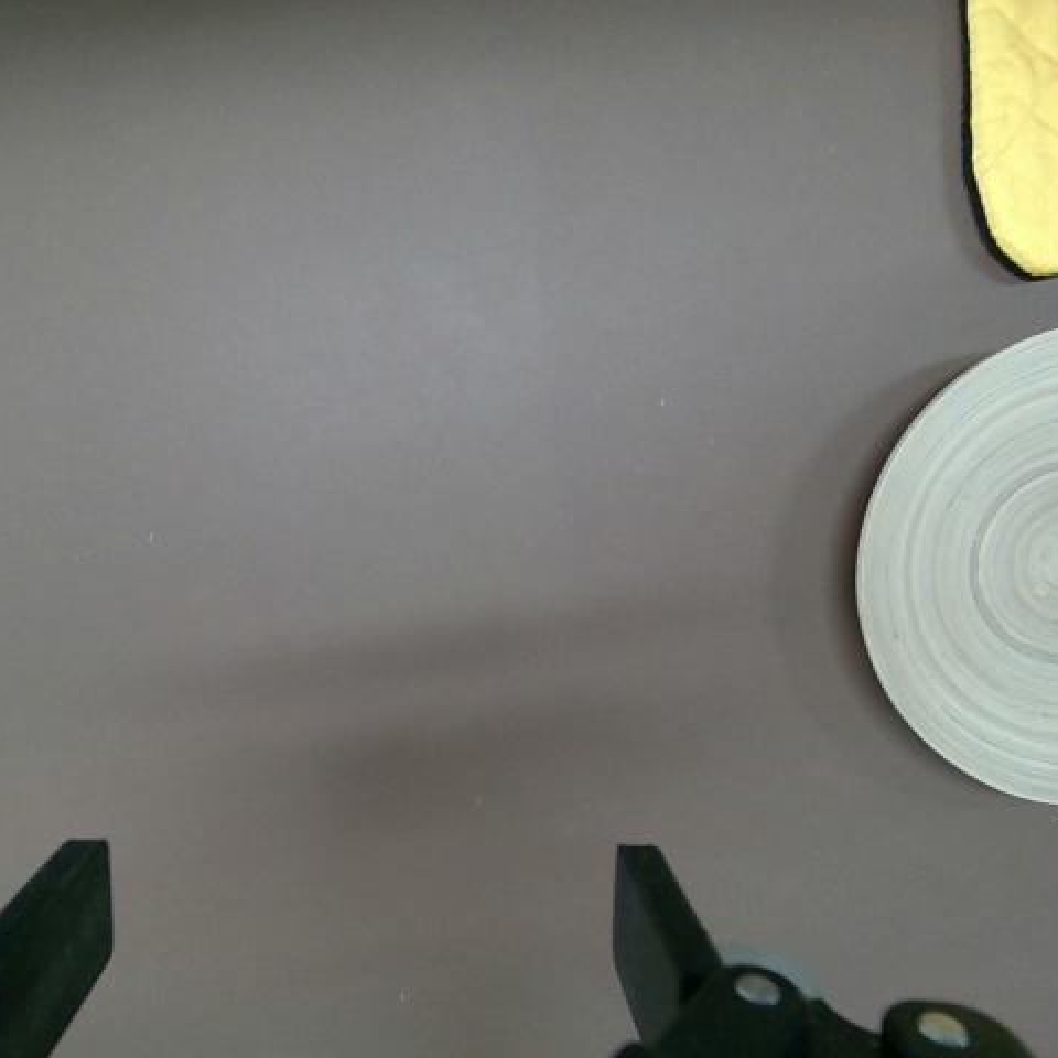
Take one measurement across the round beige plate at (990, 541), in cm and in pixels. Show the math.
Real size ~ 26.4 cm
Opposite edges: (988, 360), (988, 783)
Size in the image = 783 - 360 = 423 px
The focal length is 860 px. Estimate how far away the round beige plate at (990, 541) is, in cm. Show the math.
Distance = focal length * real size / size in the image = 860 * 26.4 / 423 = 53.7 cm
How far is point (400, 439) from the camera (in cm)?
55.1
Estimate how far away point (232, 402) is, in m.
0.554
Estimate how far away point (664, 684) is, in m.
0.560
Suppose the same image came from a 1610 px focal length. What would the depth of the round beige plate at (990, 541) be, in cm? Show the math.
Distance = focal length * real size / size in the image = 1610 * 26.4 / 423 = 100.5 cm
